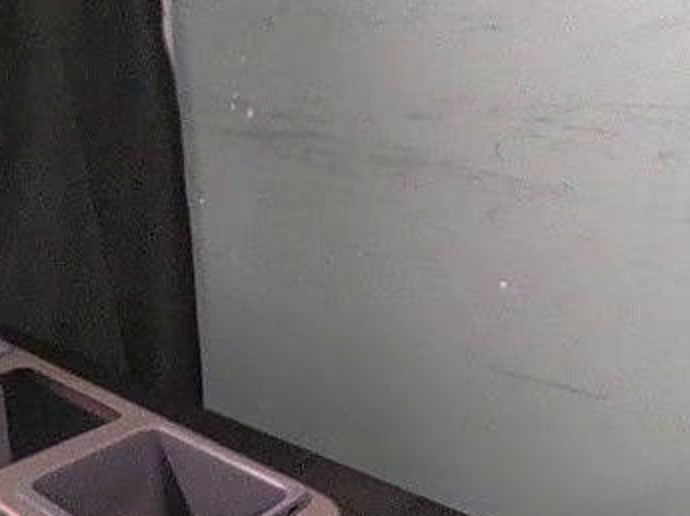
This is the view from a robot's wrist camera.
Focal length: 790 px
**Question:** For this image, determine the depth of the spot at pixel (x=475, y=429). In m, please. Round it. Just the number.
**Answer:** 0.82

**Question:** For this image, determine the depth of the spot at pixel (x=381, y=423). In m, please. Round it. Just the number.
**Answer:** 0.89

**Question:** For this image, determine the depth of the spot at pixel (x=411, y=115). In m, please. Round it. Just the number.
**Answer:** 0.77

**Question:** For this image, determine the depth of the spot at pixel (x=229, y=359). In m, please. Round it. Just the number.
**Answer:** 1.02

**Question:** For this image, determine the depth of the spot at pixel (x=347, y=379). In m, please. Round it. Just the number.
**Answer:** 0.91

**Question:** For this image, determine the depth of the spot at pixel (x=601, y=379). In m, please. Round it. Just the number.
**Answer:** 0.72

